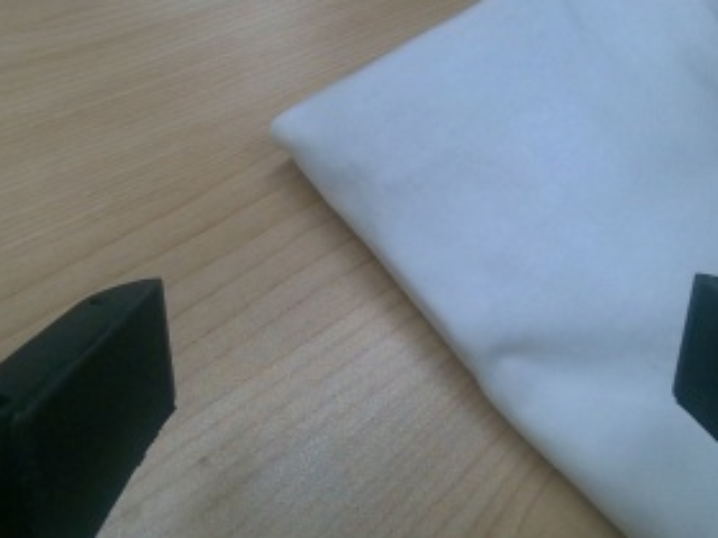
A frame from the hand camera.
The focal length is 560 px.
Can you estimate how far the spot at (39,288) is from the spot at (665,195), in centimeters? Digits only. 16.7
Find how much deeper the spot at (665,195) is than the spot at (211,503) in this image. (Unit: centimeters) Digits only. 2.5
Need depth of the spot at (85,70) from the camera. (Unit: centimeters) Digits only. 18.9
Taking 20 cm as the threshold, is the spot at (324,388) beyond it from the camera? No
